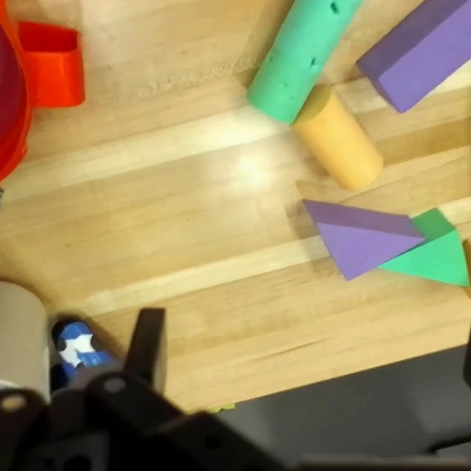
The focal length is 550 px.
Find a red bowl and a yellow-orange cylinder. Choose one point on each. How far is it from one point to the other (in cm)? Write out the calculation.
Red bowl: at (33, 68), depth ≈ 28.8 cm
Yellow-orange cylinder: at (337, 139), depth ≈ 38.6 cm
Offset in the image plane ≈ 18.0 cm
Depth offset = 38.6 - 28.8 = 9.8 cm
Distance = √(offset in the image plane² + depth offset²) = √(18.0² + 9.8²) = 20.5 cm
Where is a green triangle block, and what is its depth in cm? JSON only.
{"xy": [435, 252], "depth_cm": 47.0}
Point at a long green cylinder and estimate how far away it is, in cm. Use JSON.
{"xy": [303, 60], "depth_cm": 34.9}
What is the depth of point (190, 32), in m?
0.362
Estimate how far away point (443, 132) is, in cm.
44.2
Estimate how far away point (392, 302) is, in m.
0.552
